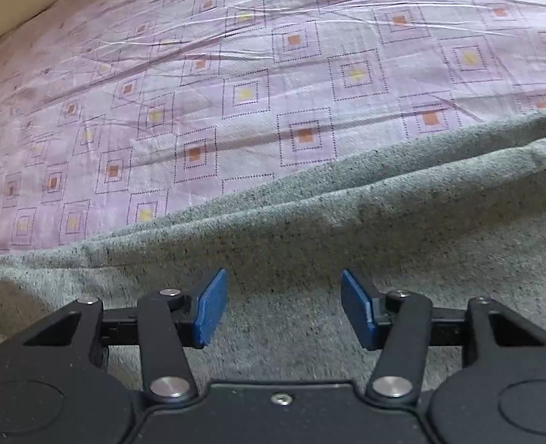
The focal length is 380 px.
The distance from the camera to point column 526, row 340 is 7.6 centimetres.
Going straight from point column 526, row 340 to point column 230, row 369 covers 16.6 centimetres.
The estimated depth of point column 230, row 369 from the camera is 20.7 centimetres.
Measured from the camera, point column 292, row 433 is 5.5 centimetres away.
